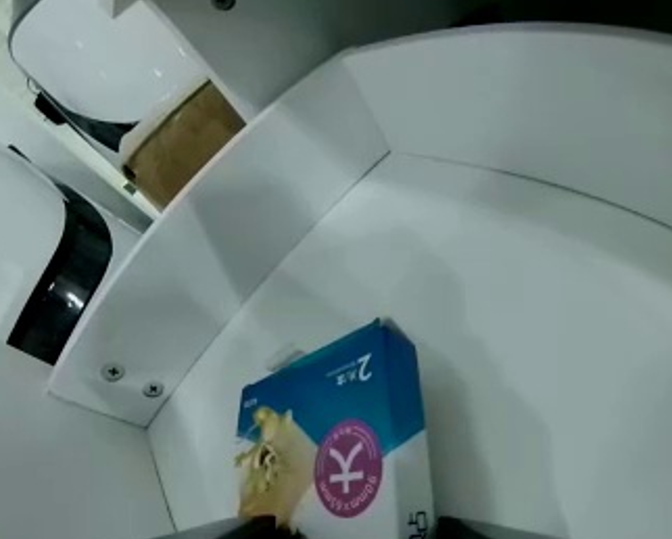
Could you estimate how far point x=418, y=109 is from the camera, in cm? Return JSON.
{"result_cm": 18.9}
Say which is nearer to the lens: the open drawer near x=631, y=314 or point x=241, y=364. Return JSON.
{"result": "open drawer near x=631, y=314"}
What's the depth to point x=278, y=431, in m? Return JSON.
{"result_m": 0.092}
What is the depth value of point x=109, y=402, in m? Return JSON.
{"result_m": 0.181}
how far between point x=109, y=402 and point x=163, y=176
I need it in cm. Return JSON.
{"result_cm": 20.6}
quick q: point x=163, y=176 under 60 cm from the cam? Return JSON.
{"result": true}
